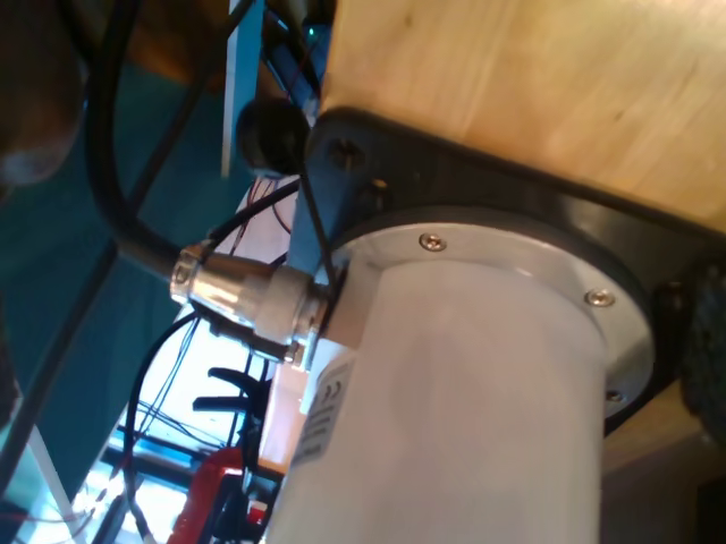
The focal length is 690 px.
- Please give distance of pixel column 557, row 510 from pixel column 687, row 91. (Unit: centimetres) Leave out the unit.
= 10.8
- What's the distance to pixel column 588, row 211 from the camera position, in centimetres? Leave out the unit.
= 19.9
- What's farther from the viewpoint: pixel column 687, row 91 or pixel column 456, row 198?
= pixel column 456, row 198
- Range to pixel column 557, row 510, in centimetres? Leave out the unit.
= 17.3
